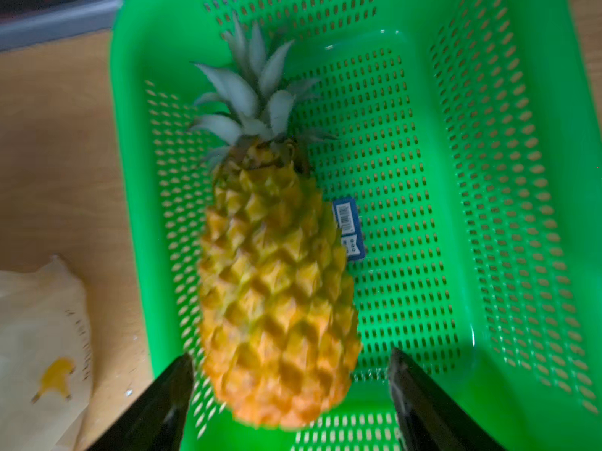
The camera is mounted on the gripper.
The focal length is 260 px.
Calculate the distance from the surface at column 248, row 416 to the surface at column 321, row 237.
0.105 m

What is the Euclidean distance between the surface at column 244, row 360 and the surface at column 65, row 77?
0.375 m

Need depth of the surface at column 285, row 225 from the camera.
0.148 m

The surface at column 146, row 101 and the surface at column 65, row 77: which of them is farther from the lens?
the surface at column 65, row 77

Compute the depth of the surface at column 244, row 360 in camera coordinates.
0.138 m

